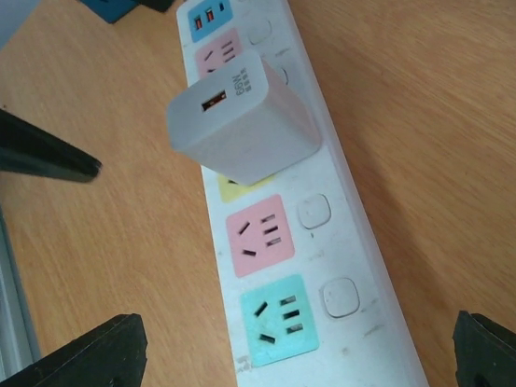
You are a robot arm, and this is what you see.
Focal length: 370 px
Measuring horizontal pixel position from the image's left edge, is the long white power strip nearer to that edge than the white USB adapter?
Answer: No
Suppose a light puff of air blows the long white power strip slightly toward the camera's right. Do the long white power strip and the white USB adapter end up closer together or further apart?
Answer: Further apart
